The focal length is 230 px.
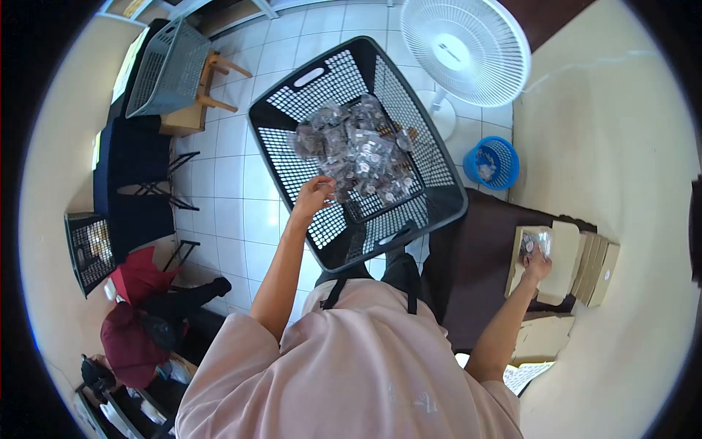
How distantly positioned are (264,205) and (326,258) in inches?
43.65

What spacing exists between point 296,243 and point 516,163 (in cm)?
108.4

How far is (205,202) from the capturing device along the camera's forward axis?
4.966ft

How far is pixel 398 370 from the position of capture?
0.223 meters

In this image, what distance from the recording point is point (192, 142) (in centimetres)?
143.1

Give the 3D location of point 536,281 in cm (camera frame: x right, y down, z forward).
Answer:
(40.2, 11.7, 40.1)

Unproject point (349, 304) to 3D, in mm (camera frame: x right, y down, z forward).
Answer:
(-28, 156, 460)

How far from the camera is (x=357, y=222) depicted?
861mm

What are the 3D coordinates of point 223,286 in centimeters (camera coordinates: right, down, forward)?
(-119.5, 47.9, 162.0)

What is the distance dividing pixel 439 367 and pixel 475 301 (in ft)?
1.289

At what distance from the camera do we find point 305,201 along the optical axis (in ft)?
1.445

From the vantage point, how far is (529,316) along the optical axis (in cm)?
52.4

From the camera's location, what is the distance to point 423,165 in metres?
0.727

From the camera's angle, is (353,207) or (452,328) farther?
(353,207)

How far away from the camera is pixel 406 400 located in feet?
0.579

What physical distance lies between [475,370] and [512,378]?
0.496 metres

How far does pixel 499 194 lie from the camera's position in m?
1.182

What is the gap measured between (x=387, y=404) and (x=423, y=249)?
121.9 cm

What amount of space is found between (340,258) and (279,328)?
0.319 metres
